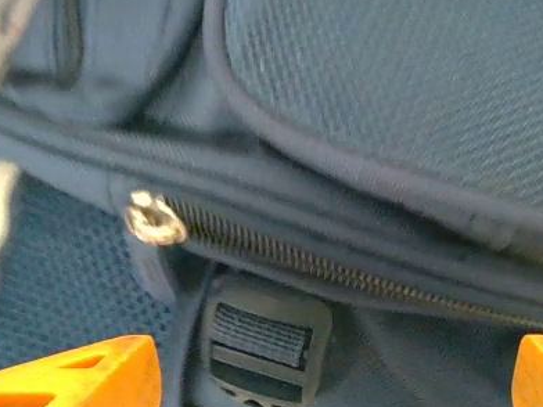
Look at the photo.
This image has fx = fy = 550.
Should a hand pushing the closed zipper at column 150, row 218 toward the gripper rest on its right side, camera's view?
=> no
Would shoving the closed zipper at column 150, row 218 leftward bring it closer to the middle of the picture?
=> no
